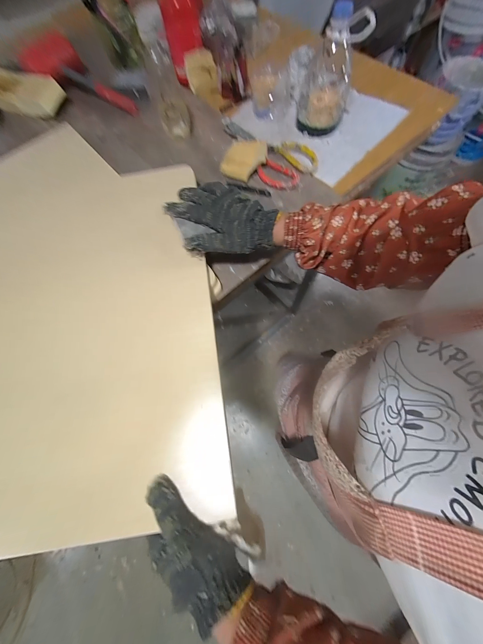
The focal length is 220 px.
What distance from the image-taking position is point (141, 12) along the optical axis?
1.750 feet

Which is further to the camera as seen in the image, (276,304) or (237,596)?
(276,304)

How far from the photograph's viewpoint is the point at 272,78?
0.473 meters

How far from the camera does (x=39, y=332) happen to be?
49.9 centimetres

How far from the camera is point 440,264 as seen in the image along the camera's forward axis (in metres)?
0.239

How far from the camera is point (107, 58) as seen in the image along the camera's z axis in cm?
57.0

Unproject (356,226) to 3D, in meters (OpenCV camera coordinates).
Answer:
(0.152, -0.127, 0.297)

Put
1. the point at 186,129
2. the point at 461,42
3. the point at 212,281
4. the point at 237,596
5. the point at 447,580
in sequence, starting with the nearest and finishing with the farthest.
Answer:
1. the point at 447,580
2. the point at 237,596
3. the point at 212,281
4. the point at 186,129
5. the point at 461,42

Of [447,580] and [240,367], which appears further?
[240,367]

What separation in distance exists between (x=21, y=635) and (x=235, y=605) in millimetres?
1423

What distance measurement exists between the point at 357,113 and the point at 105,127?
0.588 m

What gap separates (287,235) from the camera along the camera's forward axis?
1.056 feet

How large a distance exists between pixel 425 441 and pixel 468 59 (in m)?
1.656

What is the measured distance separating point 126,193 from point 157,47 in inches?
9.37

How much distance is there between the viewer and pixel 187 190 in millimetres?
350

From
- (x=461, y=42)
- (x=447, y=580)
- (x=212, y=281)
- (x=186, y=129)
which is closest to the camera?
(x=447, y=580)

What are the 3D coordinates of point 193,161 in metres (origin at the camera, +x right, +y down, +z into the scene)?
(-0.104, -0.344, 0.480)

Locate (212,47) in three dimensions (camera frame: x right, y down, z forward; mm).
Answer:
(-70, -652, 531)

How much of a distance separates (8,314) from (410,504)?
0.709 m

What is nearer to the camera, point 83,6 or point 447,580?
point 447,580

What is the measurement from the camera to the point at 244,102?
557 mm

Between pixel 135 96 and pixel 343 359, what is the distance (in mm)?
760

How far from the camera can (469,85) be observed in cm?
96.4
